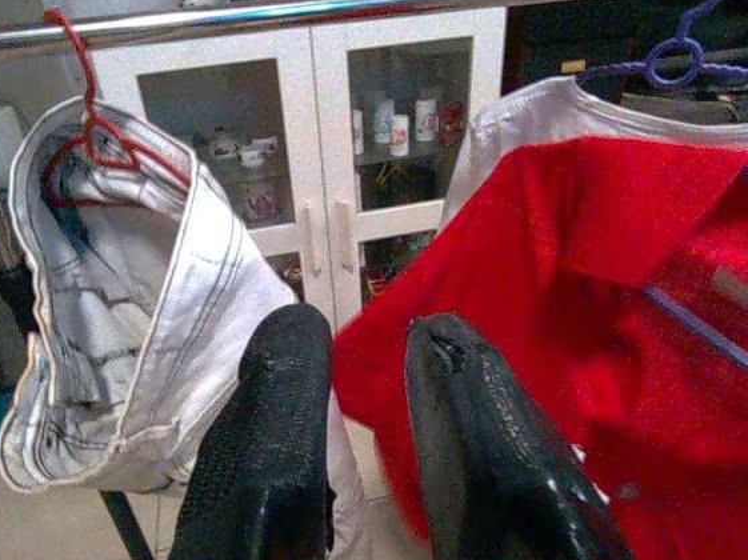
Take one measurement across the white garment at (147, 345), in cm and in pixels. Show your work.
Physical size ≈ 26.1 cm
Opposite edges: (140, 491), (158, 129)
Size in pixels = sqrt((158 - 140)^2 + (491 - 129)^2) = 362 px
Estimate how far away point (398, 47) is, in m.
0.937
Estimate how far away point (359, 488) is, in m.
0.497
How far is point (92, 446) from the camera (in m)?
0.424
